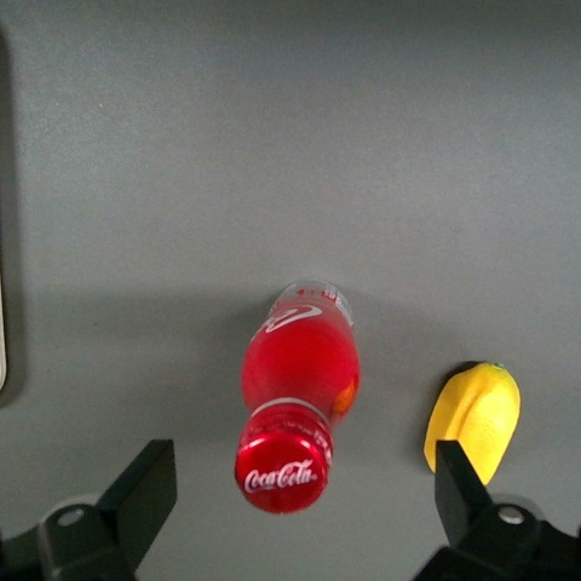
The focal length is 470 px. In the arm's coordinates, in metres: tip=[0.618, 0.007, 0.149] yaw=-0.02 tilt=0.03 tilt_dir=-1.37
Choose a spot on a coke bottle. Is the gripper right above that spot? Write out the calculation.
Coke bottle: at (300, 366)
Going straight down, the gripper lands at: (299, 451)
Offset right in the picture ~ 0.000 m
Offset up in the picture ~ 0.025 m
Picture right, in the arm's axes = (cos(yaw), sin(yaw)) = (cos(-0.02), sin(-0.02)) = (1.000, -0.020)
Picture up, in the arm's axes = (-sin(yaw), cos(yaw)) = (0.020, 1.000)
Move = offset right * picture right + offset up * picture up = 0.000 * (1.000, -0.020) + 0.025 * (0.020, 1.000) = (0.001, 0.025) m
Target = tip + move = (0.618, 0.007) + (0.001, 0.025) = (0.619, 0.032) m
Distance to move = sqrt(0.001**2 + 0.025**2) = 0.025 m
Lined up (within 0.02 m)? 0.025 >= 0.02, so no
